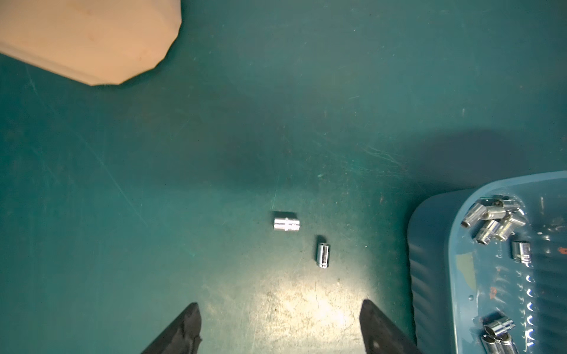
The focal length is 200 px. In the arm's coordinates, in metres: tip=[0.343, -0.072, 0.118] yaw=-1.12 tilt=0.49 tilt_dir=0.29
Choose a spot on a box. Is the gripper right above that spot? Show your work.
Box: at (453, 260)
Going straight down, the gripper lands at: (272, 238)
Error right in the image ≈ 0.132 m
Error up in the image ≈ -0.003 m
Image right, in the arm's axes = (cos(yaw), sin(yaw)) = (cos(-1.12), sin(-1.12)) = (0.436, -0.900)
Image up, in the arm's axes = (-sin(yaw), cos(yaw)) = (0.900, 0.436)
Move = error right × image right + error up × image up = 0.132 × (0.436, -0.900) + (-0.003) × (0.900, 0.436) = (0.055, -0.120) m
New position = tip + move = (0.343, -0.072) + (0.055, -0.120) = (0.398, -0.192) m
Distance to move = √(0.055² + (-0.120)²) = 0.132 m
Lined up (within 0.02 m)? 0.132 ≥ 0.02, so no
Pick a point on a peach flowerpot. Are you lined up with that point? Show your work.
Peach flowerpot: at (89, 39)
Going straight down, the gripper lands at: (272, 238)
Error right in the image ≈ -0.129 m
Error up in the image ≈ 0.145 m
Image right, in the arm's axes = (cos(yaw), sin(yaw)) = (cos(-1.12), sin(-1.12)) = (0.436, -0.900)
Image up, in the arm's axes = (-sin(yaw), cos(yaw)) = (0.900, 0.436)
Move = error right × image right + error up × image up = -0.129 × (0.436, -0.900) + 0.145 × (0.900, 0.436) = (0.074, 0.179) m
New position = tip + move = (0.343, -0.072) + (0.074, 0.179) = (0.417, 0.107) m
Distance to move = √(0.074² + 0.179²) = 0.194 m
Lined up (within 0.02 m)? 0.194 ≥ 0.02, so no
